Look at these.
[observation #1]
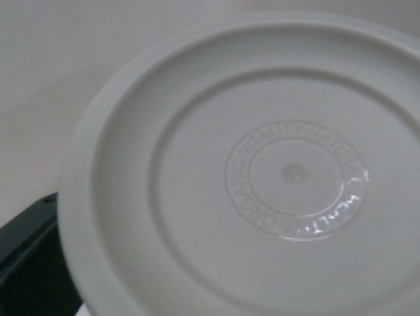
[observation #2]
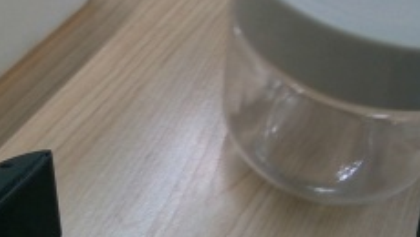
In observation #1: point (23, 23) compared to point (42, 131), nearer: point (23, 23)
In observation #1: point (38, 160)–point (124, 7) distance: 0.058 m
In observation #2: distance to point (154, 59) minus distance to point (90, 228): 0.054 m
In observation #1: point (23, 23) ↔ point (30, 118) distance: 0.029 m
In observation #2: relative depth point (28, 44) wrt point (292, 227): 0.041 m
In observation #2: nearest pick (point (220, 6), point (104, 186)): point (104, 186)
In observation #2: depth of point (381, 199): 0.153 m
